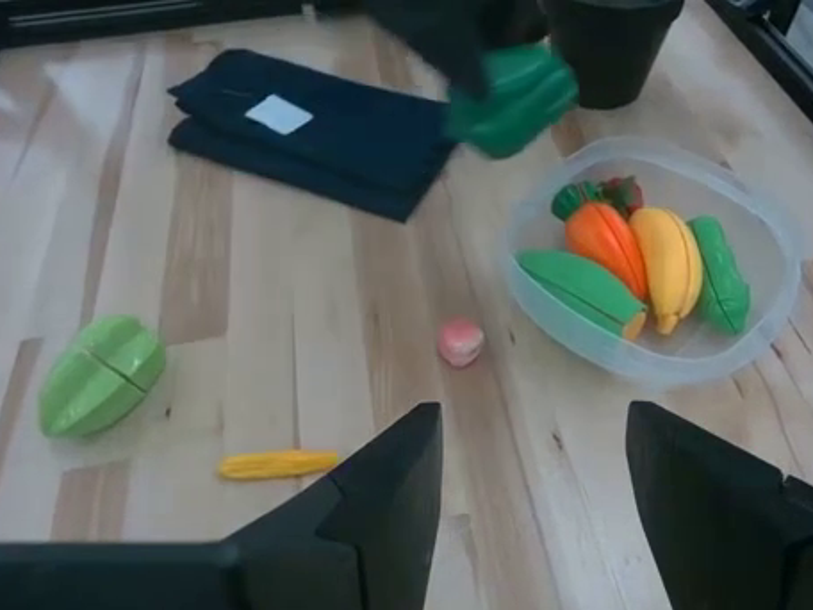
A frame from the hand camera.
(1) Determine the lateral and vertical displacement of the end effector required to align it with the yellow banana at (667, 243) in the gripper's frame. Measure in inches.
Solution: right by 4.2 inches / down by 1.0 inches
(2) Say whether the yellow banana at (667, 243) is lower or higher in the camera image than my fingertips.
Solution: higher
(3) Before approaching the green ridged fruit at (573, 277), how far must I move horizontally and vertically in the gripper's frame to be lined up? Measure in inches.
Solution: right by 1.7 inches / down by 1.5 inches
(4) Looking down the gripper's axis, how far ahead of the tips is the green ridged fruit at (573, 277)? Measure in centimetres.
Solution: approx. 23.6 centimetres
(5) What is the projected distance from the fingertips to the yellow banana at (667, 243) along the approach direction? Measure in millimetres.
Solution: approx. 266 millimetres
